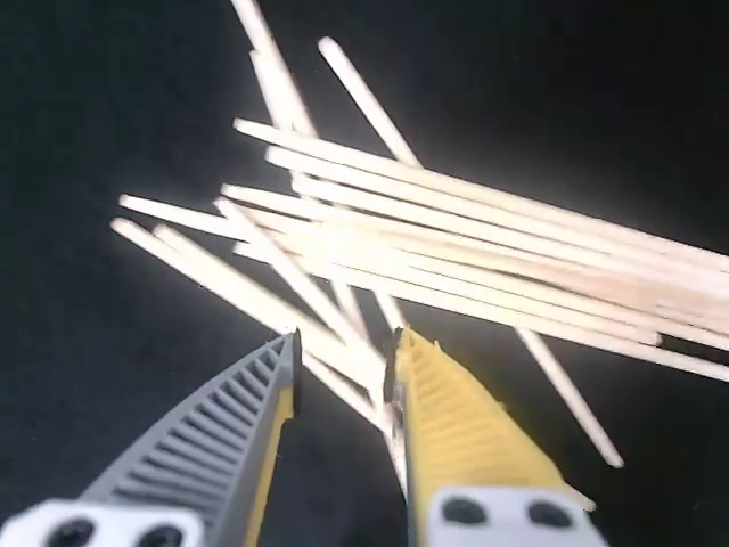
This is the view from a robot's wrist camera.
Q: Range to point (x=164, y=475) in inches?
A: 3.3 inches
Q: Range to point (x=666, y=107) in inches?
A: 7.0 inches
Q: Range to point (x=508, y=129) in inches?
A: 7.1 inches
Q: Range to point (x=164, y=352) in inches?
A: 7.7 inches
